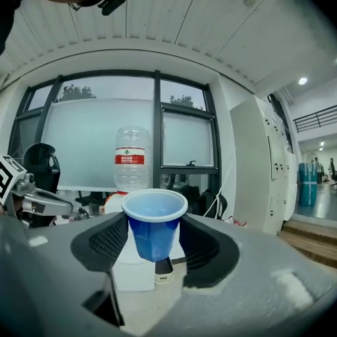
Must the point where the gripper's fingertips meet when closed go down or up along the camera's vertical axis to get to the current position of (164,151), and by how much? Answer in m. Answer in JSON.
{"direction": "up", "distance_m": 0.252}

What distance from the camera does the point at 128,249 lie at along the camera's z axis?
49.2cm

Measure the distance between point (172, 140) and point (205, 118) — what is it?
2.109 feet

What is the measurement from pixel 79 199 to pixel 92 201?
20.2 centimetres

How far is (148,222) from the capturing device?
0.073 m

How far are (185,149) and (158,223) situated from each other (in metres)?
1.251

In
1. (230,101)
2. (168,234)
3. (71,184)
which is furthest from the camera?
(230,101)

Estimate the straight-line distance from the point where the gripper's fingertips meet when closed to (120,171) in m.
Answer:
0.497

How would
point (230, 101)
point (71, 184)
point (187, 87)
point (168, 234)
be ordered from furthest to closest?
point (187, 87)
point (230, 101)
point (71, 184)
point (168, 234)

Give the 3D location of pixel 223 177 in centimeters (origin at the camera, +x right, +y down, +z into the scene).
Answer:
(73.6, 12.7, 127.0)

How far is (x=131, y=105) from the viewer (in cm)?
108.1

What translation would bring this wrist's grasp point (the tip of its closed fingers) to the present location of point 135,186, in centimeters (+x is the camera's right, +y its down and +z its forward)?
(-17.0, 5.6, 44.7)

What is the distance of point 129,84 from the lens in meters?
1.083

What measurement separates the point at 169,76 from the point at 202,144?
1.194 meters

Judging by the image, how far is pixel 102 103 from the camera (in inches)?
38.08

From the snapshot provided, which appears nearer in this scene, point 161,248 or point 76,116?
point 161,248

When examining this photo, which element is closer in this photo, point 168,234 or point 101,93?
point 168,234

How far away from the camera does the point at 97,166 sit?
957 millimetres

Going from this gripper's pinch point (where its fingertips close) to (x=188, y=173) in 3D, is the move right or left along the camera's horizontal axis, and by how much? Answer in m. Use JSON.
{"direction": "right", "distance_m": 0.267}

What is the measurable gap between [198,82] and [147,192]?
6.648 feet

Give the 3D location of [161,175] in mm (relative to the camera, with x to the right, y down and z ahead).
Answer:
(-82, 91, 1189)

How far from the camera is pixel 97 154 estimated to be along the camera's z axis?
3.142 feet

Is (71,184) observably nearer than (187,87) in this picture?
Yes

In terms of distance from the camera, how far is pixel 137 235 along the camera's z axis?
83mm

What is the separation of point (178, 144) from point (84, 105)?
1.362 m

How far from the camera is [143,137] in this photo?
0.583 metres

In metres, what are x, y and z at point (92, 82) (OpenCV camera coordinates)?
(-1.060, -1.282, 0.921)
